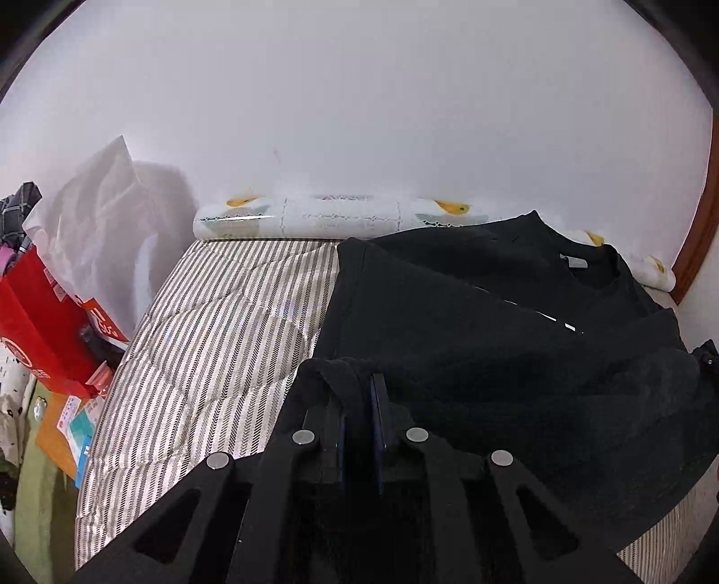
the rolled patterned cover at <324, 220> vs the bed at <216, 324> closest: the bed
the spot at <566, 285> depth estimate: 21.1 cm
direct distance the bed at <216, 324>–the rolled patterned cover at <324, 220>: 15.2 cm
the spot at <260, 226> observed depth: 28.4 cm
